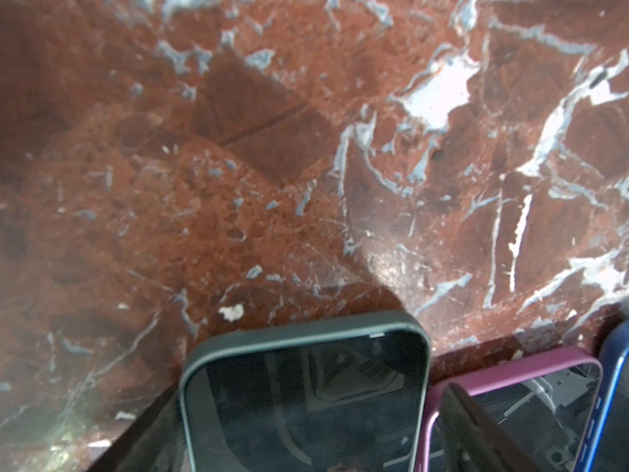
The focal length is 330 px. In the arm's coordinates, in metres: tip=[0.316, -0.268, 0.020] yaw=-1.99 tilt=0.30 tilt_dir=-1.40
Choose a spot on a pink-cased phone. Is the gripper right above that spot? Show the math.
Pink-cased phone: at (520, 375)
Going straight down, the gripper lands at: (313, 401)
Offset right in the image: about 0.072 m
Offset up in the image: about -0.006 m (as if seen from straight overhead; perspective puts the point's pixel above the landing spot)
Image right, in the arm's axes = (cos(yaw), sin(yaw)) = (cos(-1.99), sin(-1.99)) = (-0.407, -0.913)
Image up, in the arm's axes = (-sin(yaw), cos(yaw)) = (0.913, -0.407)
Move = offset right * image right + offset up * image up = 0.072 * (-0.407, -0.913) + (-0.006) * (0.913, -0.407) = (-0.035, -0.063) m
Goal = tip + move = (0.316, -0.268) + (-0.035, -0.063) = (0.281, -0.331) m
Length of the move = sqrt((-0.035)^2 + (-0.063)^2) = 0.072 m
Lined up (within 0.02 m)? 0.072 >= 0.02, so no
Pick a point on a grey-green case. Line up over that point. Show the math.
Grey-green case: at (302, 431)
Going straight down, the gripper lands at: (313, 401)
Offset right in the image: about -0.003 m
Offset up in the image: about -0.010 m
Image right, in the arm's axes = (cos(yaw), sin(yaw)) = (cos(-1.99), sin(-1.99)) = (-0.407, -0.913)
Image up, in the arm's axes = (-sin(yaw), cos(yaw)) = (0.913, -0.407)
Move = offset right * image right + offset up * image up = -0.003 * (-0.407, -0.913) + (-0.010) * (0.913, -0.407) = (-0.008, 0.007) m
Goal = tip + move = (0.316, -0.268) + (-0.008, 0.007) = (0.308, -0.261) m
Length of the move = sqrt((-0.008)^2 + 0.007^2) = 0.011 m
Already lined up (within 0.02 m)? 0.011 < 0.02, so yes
